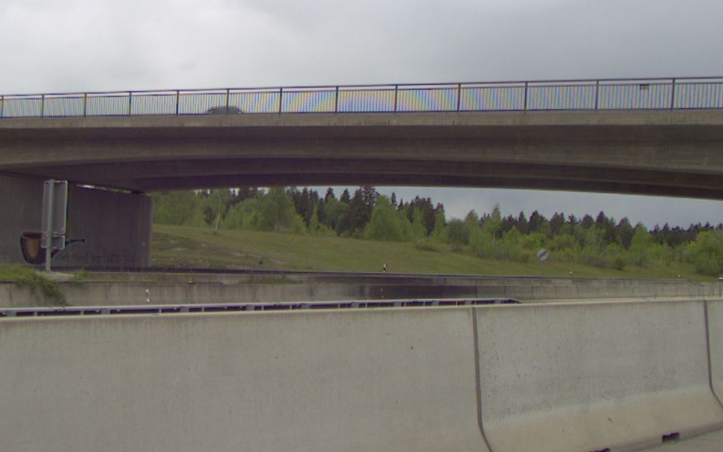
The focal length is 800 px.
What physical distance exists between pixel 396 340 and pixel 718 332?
4.54 meters

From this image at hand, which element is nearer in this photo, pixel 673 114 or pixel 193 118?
pixel 673 114

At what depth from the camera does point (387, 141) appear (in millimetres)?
35501

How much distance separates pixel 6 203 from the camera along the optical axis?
42.0 m

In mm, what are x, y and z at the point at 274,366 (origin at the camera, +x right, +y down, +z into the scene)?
(-501, 767, 4513)

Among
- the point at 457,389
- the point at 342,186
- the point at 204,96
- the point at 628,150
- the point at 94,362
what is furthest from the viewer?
the point at 342,186

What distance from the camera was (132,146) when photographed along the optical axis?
38652 mm

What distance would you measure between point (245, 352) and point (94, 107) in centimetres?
3533

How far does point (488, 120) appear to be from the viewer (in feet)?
107

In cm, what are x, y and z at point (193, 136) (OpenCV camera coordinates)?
(-807, -413, 3780)

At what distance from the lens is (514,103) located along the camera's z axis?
3232 centimetres

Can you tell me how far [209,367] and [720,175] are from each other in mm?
36891

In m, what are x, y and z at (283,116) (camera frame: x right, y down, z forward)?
(-3.42, -4.52, 34.48)

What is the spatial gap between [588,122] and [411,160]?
10.6 metres

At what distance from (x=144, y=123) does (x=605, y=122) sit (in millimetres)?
19411

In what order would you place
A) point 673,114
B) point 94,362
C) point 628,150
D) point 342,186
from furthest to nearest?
point 342,186 → point 628,150 → point 673,114 → point 94,362

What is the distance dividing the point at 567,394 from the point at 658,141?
28574 mm

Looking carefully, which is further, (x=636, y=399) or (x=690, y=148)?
(x=690, y=148)

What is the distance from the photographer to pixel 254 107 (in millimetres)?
35006

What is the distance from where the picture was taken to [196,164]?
43.3m

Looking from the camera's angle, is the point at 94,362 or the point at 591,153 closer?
the point at 94,362

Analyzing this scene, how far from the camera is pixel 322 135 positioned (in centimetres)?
3604

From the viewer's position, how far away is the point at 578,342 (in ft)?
22.1
